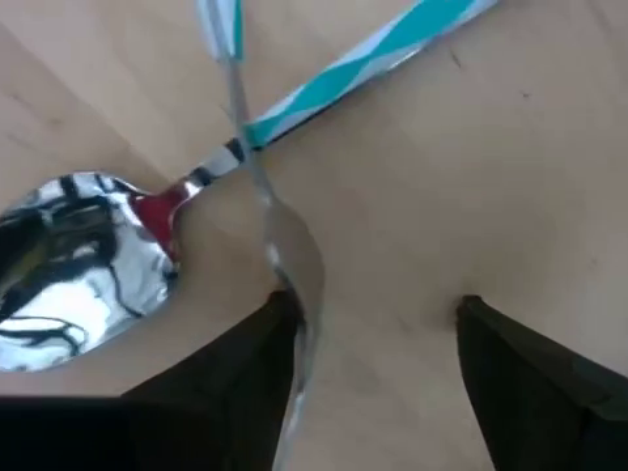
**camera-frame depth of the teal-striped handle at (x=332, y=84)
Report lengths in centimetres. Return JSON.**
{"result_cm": 8.3}

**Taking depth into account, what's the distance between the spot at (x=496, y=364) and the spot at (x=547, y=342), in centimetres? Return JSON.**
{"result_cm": 1.1}

